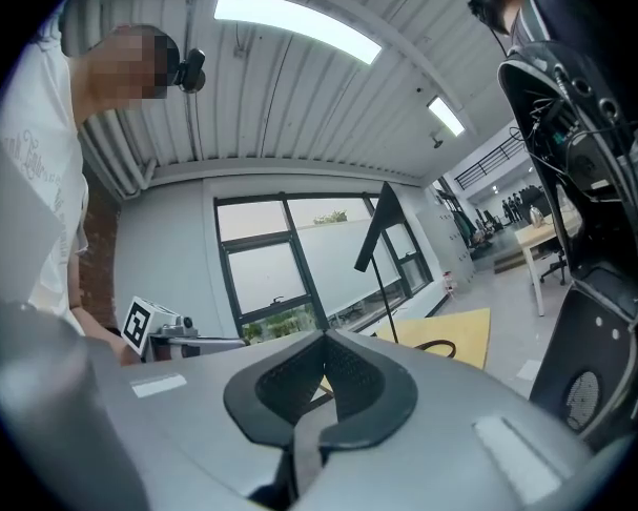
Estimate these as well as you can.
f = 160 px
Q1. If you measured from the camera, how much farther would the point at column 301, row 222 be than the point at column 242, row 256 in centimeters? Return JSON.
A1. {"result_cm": 51}

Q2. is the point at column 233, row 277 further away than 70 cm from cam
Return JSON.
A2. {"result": true}

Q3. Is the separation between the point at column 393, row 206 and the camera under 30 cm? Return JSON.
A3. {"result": false}

